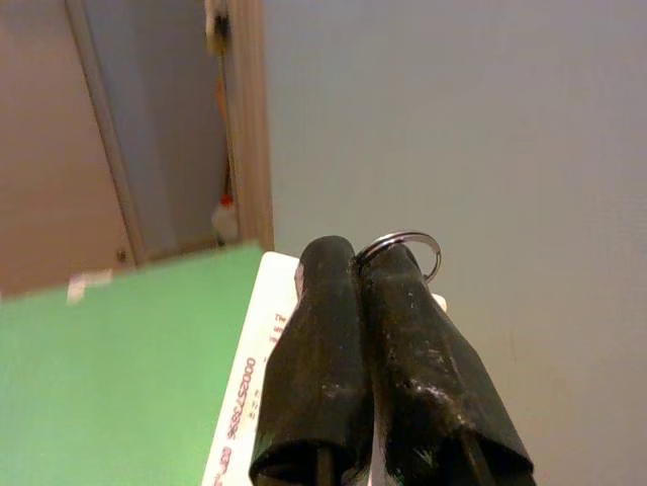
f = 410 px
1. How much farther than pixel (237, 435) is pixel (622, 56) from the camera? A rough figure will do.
about 3 inches
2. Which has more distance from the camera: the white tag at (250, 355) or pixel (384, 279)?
the white tag at (250, 355)
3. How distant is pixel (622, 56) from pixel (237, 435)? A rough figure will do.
about 8 inches
